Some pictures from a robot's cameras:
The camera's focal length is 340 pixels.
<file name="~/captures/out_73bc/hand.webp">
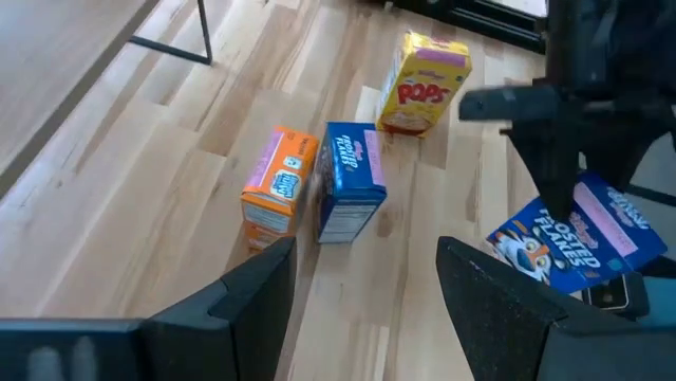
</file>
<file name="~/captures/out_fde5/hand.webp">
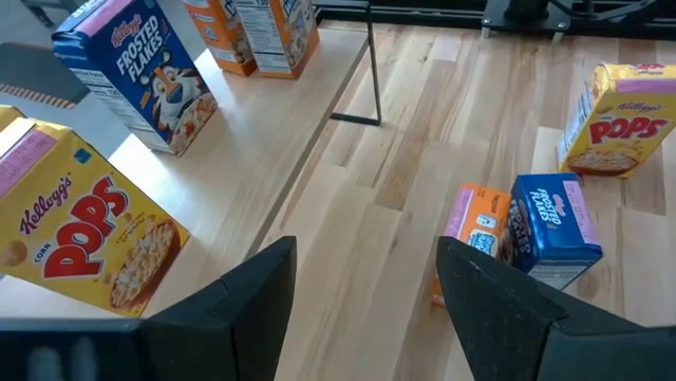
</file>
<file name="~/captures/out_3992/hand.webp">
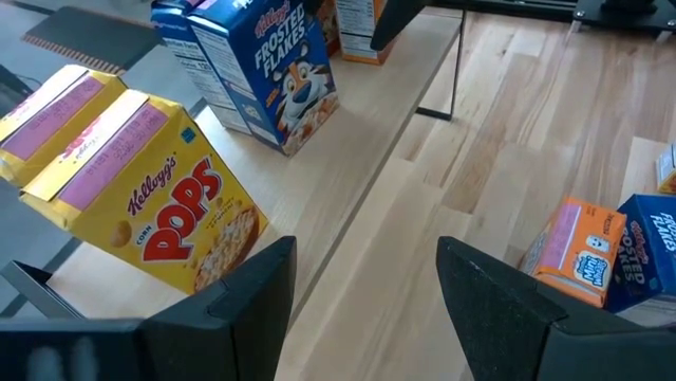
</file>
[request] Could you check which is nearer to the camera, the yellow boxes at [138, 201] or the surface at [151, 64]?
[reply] yellow boxes at [138, 201]
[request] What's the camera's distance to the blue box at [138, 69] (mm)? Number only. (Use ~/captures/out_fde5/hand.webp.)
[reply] 264
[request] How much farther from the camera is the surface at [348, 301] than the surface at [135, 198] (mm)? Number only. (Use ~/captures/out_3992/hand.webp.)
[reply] 206
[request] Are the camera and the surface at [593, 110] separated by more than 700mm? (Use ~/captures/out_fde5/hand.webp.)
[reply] No.
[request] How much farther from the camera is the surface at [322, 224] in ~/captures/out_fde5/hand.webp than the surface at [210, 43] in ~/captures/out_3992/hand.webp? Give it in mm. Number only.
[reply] 210
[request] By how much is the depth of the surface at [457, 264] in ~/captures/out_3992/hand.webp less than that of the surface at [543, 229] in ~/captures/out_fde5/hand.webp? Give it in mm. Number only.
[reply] 158
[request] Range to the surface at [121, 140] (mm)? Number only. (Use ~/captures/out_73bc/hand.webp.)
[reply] 381
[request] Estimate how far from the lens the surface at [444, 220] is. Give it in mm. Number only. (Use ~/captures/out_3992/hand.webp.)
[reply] 393
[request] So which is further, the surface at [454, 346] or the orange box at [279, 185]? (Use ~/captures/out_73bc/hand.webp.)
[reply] surface at [454, 346]
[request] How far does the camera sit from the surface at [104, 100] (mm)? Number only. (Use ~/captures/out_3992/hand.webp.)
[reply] 185
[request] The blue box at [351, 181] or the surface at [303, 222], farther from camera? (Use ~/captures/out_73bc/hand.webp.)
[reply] surface at [303, 222]
